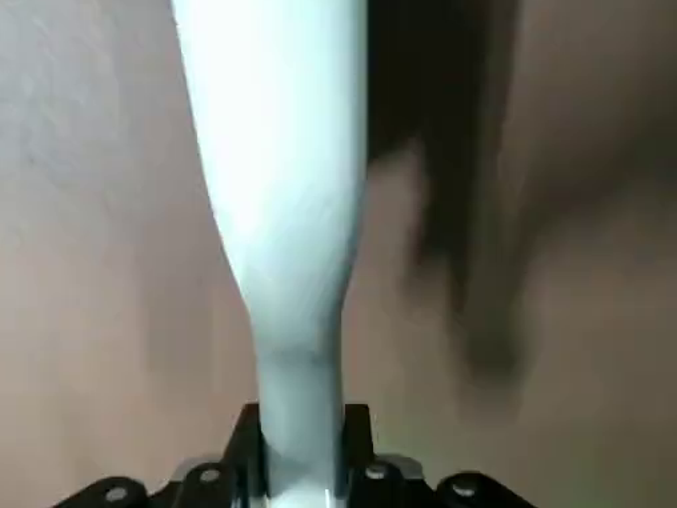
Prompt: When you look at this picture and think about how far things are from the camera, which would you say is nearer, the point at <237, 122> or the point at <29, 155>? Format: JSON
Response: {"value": "point at <237, 122>"}

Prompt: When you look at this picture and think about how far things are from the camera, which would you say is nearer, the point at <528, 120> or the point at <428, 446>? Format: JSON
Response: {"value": "point at <528, 120>"}

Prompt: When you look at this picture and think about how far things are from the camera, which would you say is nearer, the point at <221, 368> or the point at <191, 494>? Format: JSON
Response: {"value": "point at <191, 494>"}

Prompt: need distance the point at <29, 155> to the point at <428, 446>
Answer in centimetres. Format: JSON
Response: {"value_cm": 22.8}

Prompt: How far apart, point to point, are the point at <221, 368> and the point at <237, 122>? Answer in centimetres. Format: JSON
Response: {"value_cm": 17.2}

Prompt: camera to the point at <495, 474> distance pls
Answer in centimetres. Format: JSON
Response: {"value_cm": 28.1}

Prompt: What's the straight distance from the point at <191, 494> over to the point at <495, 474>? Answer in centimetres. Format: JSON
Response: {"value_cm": 22.4}

